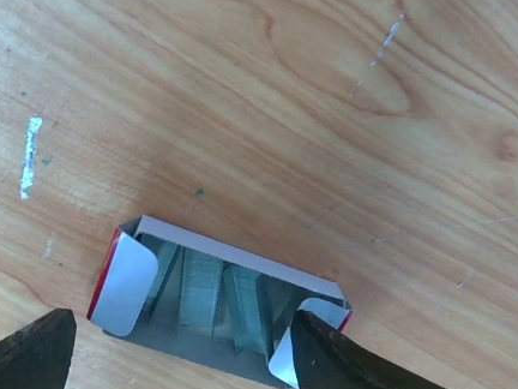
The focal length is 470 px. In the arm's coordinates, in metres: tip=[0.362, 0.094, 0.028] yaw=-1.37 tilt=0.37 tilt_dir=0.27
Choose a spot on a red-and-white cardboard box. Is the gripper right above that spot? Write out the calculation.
Red-and-white cardboard box: at (131, 268)
Spot straight below the gripper: (182, 308)
Offset right in the image ≈ -0.014 m
Offset up in the image ≈ 0.022 m
Image right, in the arm's axes = (cos(yaw), sin(yaw)) = (cos(-1.37), sin(-1.37)) = (0.199, -0.980)
Image up, in the arm's axes = (-sin(yaw), cos(yaw)) = (0.980, 0.199)
Move = offset right · image right + offset up · image up = -0.014 · (0.199, -0.980) + 0.022 · (0.980, 0.199) = (0.019, 0.018) m
Goal = tip + move = (0.362, 0.094) + (0.019, 0.018) = (0.381, 0.112) m
Distance to move = √(0.019² + 0.018²) = 0.026 m
Lined up (within 0.02 m)? 0.026 ≥ 0.02, so no
